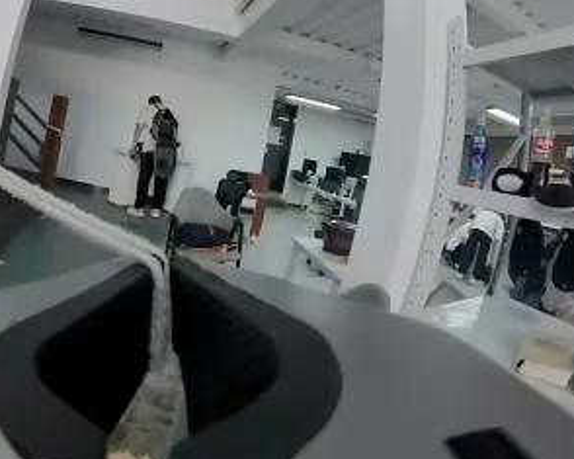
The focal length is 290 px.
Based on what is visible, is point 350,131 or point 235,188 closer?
point 235,188

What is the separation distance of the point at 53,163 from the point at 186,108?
6.771 ft

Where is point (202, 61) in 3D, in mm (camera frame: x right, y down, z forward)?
(-1105, -2360, 3662)

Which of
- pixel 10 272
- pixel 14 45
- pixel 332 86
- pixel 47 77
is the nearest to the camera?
pixel 14 45

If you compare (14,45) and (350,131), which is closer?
(14,45)

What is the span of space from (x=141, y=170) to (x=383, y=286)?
10.621ft

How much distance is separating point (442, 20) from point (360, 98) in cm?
517.3

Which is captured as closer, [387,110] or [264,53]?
[387,110]

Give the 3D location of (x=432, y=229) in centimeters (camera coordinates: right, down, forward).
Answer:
(48.5, 2.1, 106.1)

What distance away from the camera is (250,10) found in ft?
7.845

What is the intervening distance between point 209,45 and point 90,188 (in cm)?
280.7

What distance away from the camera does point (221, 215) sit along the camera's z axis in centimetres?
214.8

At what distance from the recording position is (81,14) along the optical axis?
2.543 m

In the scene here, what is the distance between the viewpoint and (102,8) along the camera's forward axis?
2.005m

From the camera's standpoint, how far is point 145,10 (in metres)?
2.213

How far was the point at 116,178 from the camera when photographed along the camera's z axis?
3386 millimetres

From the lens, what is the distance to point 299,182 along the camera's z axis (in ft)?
20.638

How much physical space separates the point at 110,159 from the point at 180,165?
3.413 ft

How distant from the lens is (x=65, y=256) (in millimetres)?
1969

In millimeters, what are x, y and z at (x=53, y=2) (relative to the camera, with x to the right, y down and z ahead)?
(-2369, -2296, 1811)

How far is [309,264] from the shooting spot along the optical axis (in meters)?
4.365

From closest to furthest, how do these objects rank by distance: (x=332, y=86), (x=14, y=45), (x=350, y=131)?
(x=14, y=45), (x=332, y=86), (x=350, y=131)

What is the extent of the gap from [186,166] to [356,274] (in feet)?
10.616
